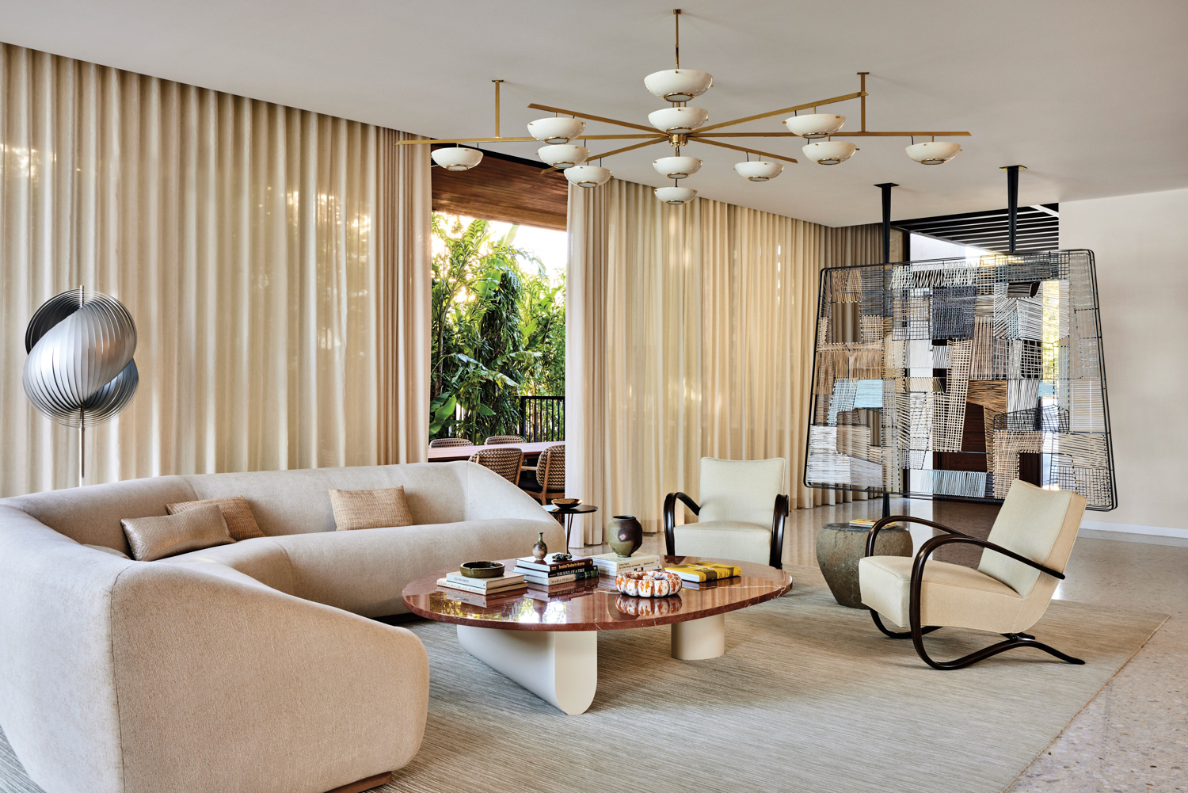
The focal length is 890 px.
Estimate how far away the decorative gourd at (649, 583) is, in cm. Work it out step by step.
Endpoints: (616, 583), (681, 583)
Real size ≈ 26.6 cm
Apparent size = 681 − 616 = 65 px
Depth = focal length × real size ÷ apparent size = 890 × 26.6 ÷ 65 = 364.2 cm
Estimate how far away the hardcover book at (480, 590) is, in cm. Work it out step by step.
Endpoints: (435, 583), (527, 587)
Real size ≈ 37.4 cm
Apparent size = √((527 − 435)² + (587 − 583)²) = 92 px
Depth = focal length × real size ÷ apparent size = 890 × 37.4 ÷ 92 = 361.8 cm
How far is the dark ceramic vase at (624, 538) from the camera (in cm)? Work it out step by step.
Endpoints: (624, 515), (624, 556)
Real size ≈ 19.5 cm
Apparent size = 556 − 515 = 41 px
Depth = focal length × real size ÷ apparent size = 890 × 19.5 ÷ 41 = 423.3 cm
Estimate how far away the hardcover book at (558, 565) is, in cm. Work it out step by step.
Endpoints: (516, 564), (591, 566)
Real size ≈ 32.5 cm
Apparent size = √((591 − 516)² + (566 − 564)²) = 75 px
Depth = focal length × real size ÷ apparent size = 890 × 32.5 ÷ 75 = 385.7 cm
